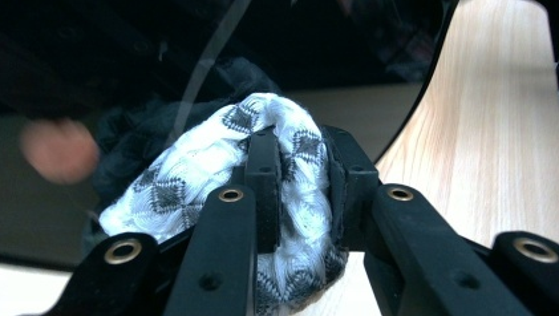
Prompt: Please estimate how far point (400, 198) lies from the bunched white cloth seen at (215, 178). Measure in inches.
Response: 2.1 inches

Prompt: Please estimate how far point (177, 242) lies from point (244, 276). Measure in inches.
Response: 1.0 inches

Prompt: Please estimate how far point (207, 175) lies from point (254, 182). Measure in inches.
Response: 0.8 inches

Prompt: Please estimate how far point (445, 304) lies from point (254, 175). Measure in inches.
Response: 1.9 inches

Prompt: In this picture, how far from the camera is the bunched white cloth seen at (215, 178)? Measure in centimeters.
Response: 9.1 centimeters

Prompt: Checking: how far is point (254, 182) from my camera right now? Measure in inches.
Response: 3.0 inches

